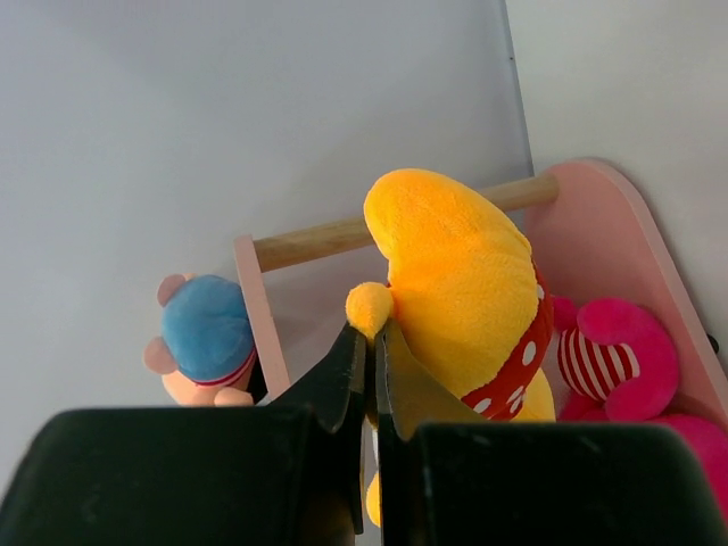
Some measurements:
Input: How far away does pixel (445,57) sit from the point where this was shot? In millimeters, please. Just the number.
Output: 536
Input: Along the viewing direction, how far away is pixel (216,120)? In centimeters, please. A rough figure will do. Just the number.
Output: 48
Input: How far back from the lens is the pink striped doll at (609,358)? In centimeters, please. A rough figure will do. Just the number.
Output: 38
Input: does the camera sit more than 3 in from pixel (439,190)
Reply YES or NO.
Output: YES
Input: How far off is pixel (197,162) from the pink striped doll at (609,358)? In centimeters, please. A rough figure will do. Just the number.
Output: 45
